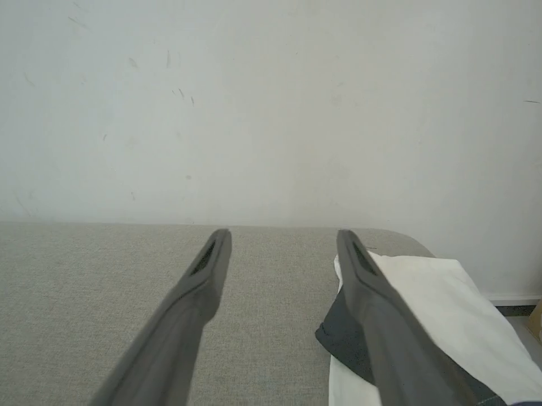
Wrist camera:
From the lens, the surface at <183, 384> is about 2.7 inches away.
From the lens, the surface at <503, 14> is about 17.2 inches away.
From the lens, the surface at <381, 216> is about 24.7 inches away.
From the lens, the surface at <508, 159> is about 21.8 inches away.
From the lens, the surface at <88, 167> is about 23.4 inches away.
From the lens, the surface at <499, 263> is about 26.7 inches away.
